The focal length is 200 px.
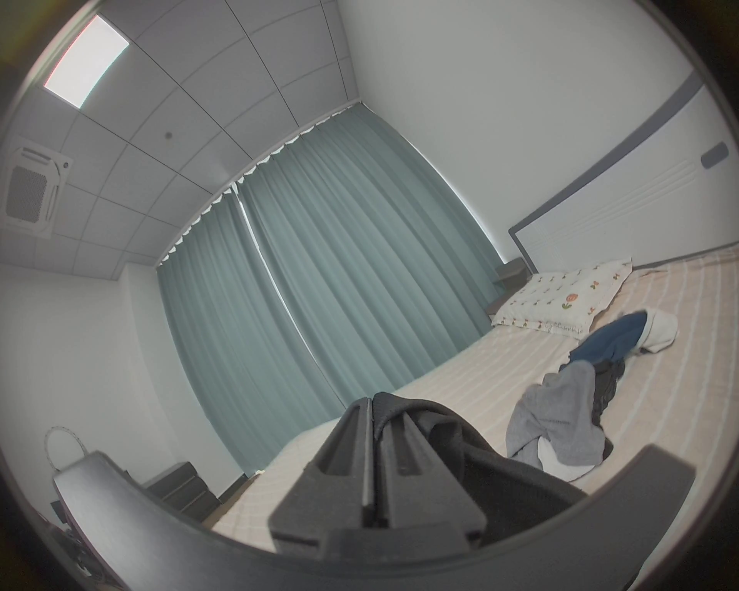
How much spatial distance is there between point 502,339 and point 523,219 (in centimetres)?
70.6

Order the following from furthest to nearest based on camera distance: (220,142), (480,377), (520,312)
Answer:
(220,142)
(520,312)
(480,377)

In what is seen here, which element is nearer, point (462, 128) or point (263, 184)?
point (462, 128)

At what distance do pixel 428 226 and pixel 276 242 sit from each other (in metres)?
1.315

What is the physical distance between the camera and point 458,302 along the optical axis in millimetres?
1450

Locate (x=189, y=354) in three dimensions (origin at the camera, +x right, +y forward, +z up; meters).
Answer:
(-2.032, 1.733, -0.658)

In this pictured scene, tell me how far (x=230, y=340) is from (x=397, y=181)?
2.126m

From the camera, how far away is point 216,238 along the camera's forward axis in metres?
1.765

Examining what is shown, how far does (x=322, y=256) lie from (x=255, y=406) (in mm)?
1539

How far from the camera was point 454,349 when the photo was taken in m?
1.425

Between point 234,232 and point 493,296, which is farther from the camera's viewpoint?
point 234,232

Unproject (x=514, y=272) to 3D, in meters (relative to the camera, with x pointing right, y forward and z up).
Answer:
(1.042, 1.228, 0.167)

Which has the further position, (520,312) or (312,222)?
(312,222)

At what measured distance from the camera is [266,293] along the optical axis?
5.360ft

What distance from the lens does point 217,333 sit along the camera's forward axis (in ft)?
5.543

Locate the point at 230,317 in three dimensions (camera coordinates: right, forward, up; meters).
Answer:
(-1.330, 1.676, -0.203)

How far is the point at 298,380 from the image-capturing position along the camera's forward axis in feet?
5.079

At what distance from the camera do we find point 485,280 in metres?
1.491

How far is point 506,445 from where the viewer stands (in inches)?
12.84

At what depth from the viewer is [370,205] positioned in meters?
1.577

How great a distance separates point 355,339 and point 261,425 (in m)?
1.310

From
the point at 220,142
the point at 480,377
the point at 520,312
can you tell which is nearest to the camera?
the point at 480,377

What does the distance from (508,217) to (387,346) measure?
1.247 m
